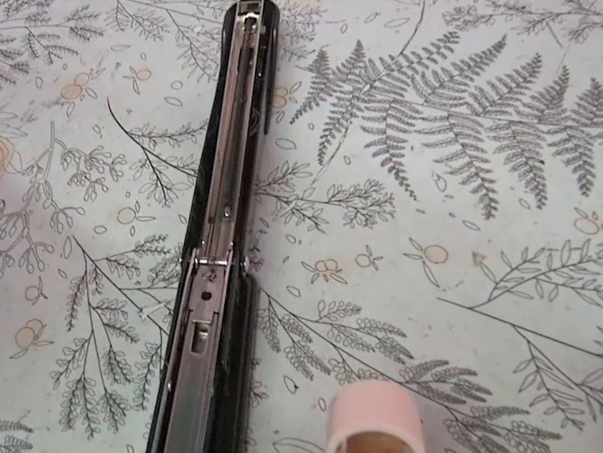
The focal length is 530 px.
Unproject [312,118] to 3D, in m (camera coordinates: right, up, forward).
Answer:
(0.002, 0.048, 0.271)

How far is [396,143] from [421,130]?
13mm

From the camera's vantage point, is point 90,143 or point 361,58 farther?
point 361,58

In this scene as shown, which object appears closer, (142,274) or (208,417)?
(208,417)

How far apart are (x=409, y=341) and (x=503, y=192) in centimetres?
7.6

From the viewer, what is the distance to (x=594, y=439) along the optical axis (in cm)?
19.2

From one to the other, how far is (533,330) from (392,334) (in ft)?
0.158

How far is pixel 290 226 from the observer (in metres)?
0.237

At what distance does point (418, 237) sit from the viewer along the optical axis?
23.3 cm

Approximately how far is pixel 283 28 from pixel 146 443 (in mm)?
219

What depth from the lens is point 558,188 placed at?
246 mm

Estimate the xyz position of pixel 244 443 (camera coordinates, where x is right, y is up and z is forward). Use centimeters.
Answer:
(-2.1, -7.3, 18.5)

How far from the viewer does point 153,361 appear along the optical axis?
0.660ft

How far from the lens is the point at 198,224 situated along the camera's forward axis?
0.670 ft

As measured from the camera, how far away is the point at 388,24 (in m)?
0.305

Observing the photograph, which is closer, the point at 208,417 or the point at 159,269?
the point at 208,417

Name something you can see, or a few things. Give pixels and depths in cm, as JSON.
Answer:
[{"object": "black stapler", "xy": [223, 213], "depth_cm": 20.7}]

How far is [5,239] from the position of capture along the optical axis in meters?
0.233
